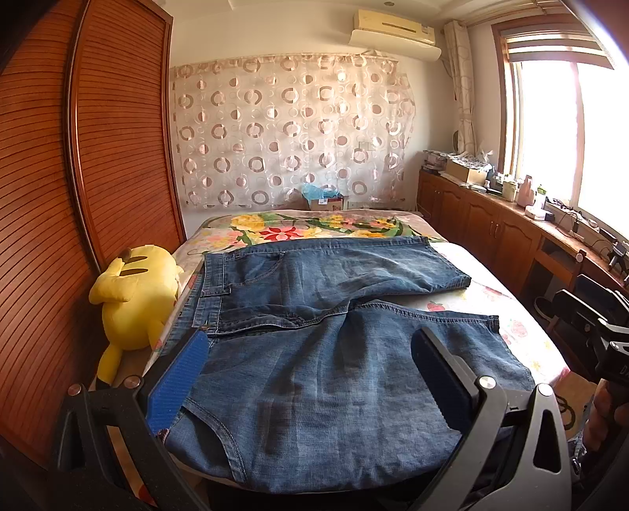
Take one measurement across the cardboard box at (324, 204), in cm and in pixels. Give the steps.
True size ≈ 28.6 cm
Opposite edges: (309, 206), (343, 203)
Apparent size = √((343 − 309)² + (206 − 203)²) = 34 px
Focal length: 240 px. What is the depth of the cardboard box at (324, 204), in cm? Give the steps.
Distance from the camera = focal length × true size / apparent size = 240 × 28.6 / 34 = 201.9 cm
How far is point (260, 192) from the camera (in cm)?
210.4
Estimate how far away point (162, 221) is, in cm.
106.6
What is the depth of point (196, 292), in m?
0.410
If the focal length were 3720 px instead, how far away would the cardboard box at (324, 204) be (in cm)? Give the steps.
Distance from the camera = focal length × true size / apparent size = 3720 × 28.6 / 34 = 3129.2 cm
